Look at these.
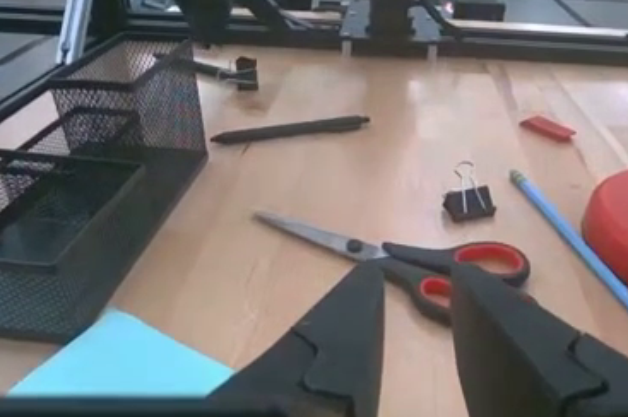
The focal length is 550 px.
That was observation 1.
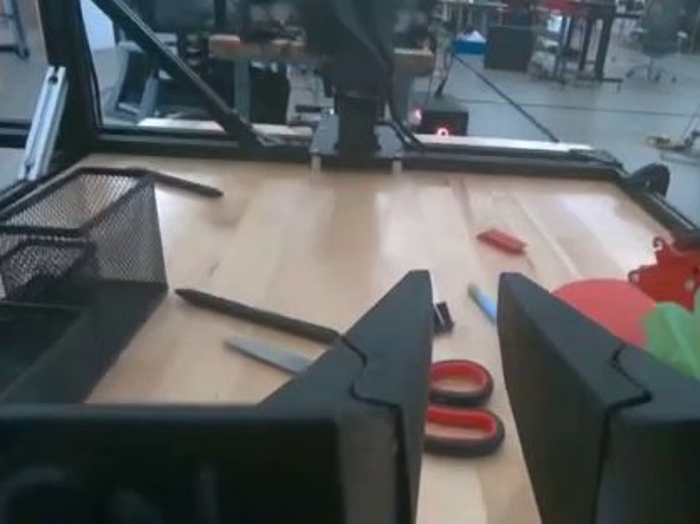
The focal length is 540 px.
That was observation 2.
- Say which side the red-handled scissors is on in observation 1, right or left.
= right
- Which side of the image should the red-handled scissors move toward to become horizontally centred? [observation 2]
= left
